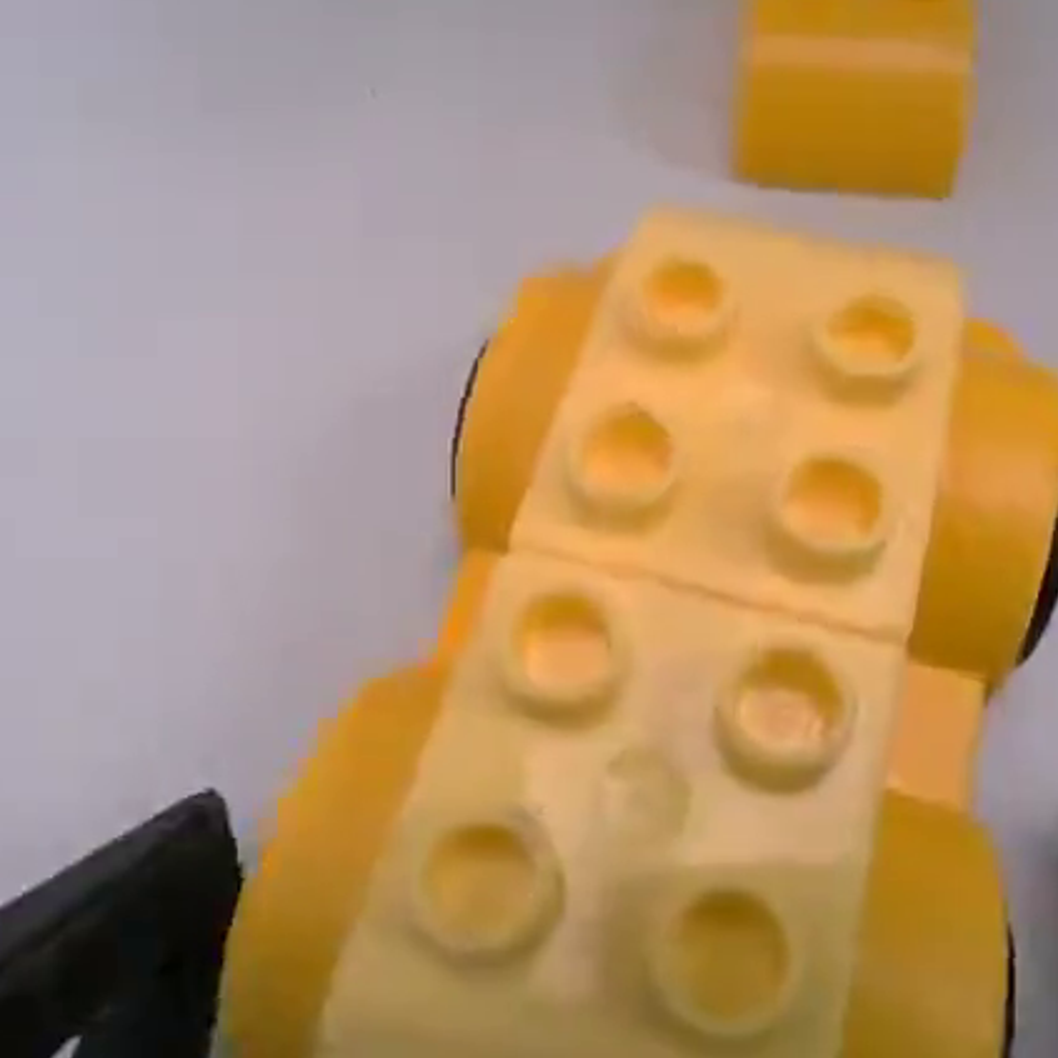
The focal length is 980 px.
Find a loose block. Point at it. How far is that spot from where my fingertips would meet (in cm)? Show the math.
Where the fingertips would meet: at (664, 841), depth ≈ 9.5 cm
Loose block: at (854, 116), depth ≈ 13.8 cm
Ahead = object depth − fingertip depth = 13.8 − 9.5 = 4.3 cm
Right of the fingertips ≈ 2.7 cm
Down from the fingertips ≈ -8.7 cm
Straight-line distance = √(ahead² + right² + down²) = √(4.3² + 2.7² + (-8.7)²) = 10.1 cm
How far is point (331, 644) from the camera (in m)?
0.12
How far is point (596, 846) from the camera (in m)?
0.07
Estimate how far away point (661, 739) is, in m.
0.07
